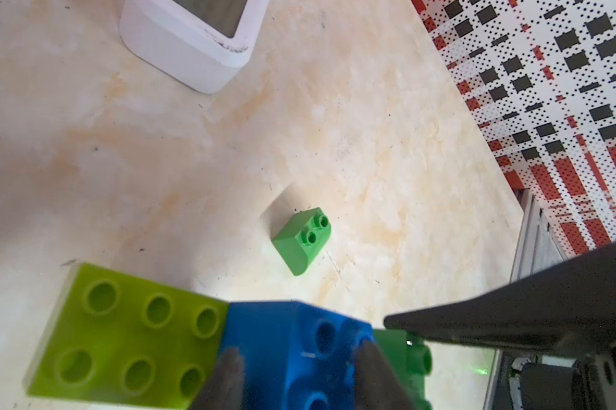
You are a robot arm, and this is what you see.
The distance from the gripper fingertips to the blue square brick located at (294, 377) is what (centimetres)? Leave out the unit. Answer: 0.6
